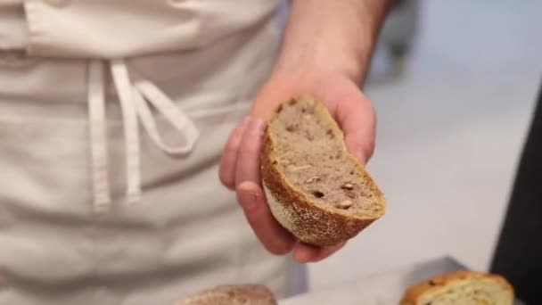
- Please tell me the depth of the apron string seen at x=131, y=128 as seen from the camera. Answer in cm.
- about 112.7 cm
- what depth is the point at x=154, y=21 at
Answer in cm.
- about 112.2 cm
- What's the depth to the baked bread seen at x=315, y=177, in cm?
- about 101.4 cm
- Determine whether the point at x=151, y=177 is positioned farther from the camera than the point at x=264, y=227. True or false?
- true
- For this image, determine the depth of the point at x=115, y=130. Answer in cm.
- about 114.4 cm
